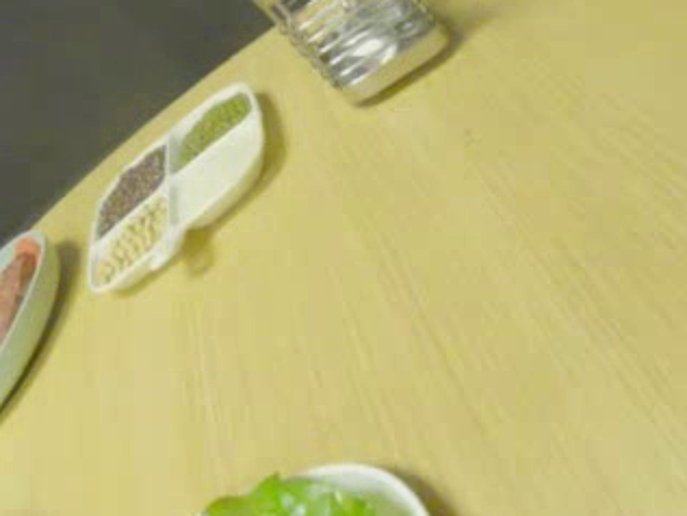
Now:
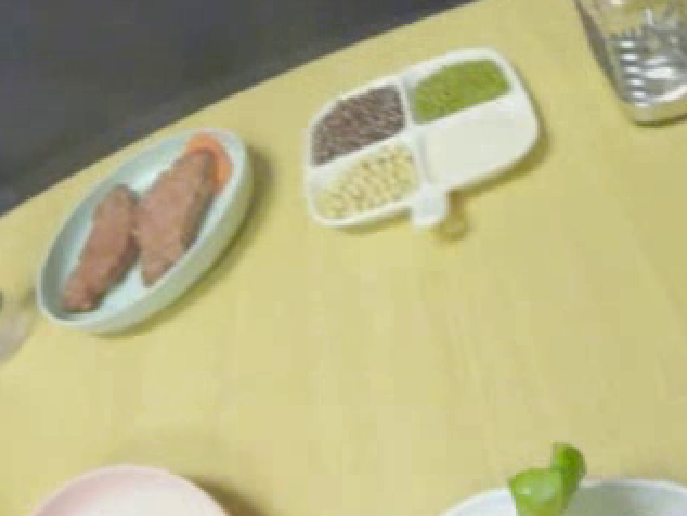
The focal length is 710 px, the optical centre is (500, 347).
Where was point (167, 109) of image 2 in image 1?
[21, 226]
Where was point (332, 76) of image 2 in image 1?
[127, 154]
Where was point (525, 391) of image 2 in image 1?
[249, 407]
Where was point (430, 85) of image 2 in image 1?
[191, 134]
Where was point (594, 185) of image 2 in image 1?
[320, 180]
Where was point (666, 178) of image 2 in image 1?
[384, 151]
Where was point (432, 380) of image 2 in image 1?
[178, 415]
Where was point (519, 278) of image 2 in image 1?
[249, 293]
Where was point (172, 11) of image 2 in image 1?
out of view
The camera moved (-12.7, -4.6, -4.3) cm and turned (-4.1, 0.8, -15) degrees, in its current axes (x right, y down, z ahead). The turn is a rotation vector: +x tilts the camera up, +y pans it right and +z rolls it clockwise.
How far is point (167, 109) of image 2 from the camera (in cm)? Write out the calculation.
Match in image 1: (21, 226)
Lens distortion: too large to triangulate
Estimated depth ≈ 72.9 cm
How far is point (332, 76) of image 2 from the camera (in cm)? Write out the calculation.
Match in image 1: (127, 154)
Lens distortion: too large to triangulate
Estimated depth ≈ 60.4 cm
